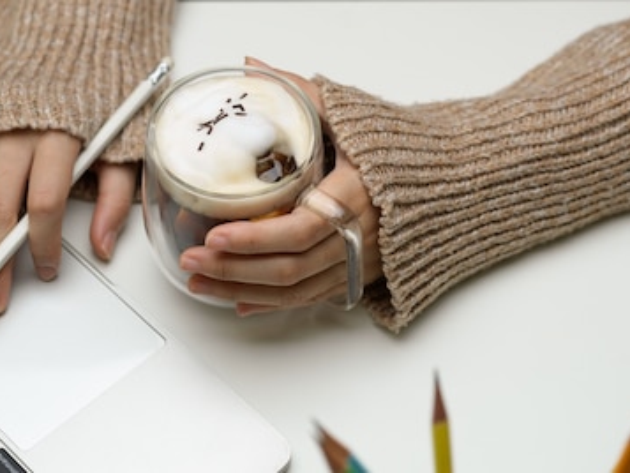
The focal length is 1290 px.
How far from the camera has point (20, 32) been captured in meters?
0.76

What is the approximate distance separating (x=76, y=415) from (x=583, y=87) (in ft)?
1.08

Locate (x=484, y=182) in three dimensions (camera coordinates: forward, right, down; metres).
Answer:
(0.69, 0.09, -0.03)

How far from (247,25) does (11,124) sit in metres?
0.18

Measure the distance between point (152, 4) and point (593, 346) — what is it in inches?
13.3

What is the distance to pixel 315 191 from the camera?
62cm

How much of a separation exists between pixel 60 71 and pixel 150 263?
13cm

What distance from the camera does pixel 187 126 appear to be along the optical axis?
610mm

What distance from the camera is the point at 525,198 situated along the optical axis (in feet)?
2.29

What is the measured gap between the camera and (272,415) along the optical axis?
647 mm

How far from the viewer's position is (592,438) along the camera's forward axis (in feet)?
2.08

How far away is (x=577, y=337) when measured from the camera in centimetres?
67

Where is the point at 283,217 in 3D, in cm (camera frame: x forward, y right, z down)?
(62, -2, -1)

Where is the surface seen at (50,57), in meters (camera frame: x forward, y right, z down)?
(0.75, -0.15, -0.10)

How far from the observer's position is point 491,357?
664mm

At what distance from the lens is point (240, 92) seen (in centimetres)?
62

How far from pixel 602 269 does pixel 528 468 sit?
128 millimetres

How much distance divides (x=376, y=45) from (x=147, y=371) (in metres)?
0.27
